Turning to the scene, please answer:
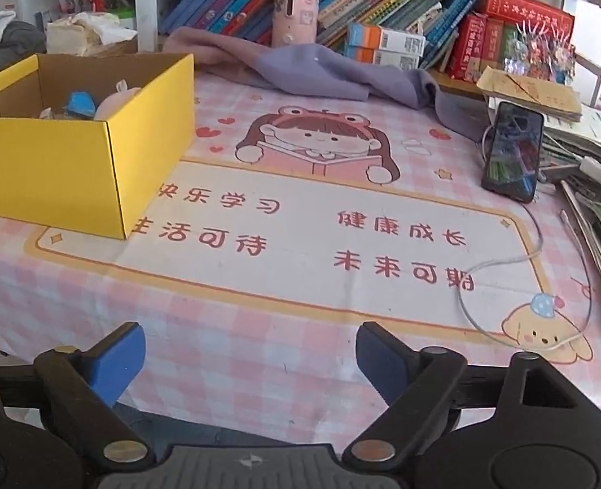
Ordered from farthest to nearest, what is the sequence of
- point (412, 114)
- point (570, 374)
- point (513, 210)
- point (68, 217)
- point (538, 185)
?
point (412, 114)
point (538, 185)
point (513, 210)
point (68, 217)
point (570, 374)

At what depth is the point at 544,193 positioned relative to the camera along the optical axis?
0.537 metres

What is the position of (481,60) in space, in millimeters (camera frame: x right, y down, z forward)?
(398, -384, 784)

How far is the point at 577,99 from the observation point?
1.867ft

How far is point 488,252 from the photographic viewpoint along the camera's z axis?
0.418 m

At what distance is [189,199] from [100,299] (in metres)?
0.152

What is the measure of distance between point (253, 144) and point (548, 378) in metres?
0.499

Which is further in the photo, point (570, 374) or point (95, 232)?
point (95, 232)

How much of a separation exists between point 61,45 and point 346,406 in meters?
0.734

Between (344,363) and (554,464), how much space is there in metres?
0.260

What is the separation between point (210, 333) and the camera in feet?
1.019

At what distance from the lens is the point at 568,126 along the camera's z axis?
536 mm

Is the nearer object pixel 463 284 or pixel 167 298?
pixel 167 298

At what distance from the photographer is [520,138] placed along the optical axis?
53.4 cm

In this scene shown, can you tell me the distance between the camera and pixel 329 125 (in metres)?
0.612

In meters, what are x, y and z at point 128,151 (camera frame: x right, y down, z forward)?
(-0.147, -0.080, 0.337)

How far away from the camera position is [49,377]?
72 mm

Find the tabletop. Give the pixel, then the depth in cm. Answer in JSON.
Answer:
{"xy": [263, 316], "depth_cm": 32.1}
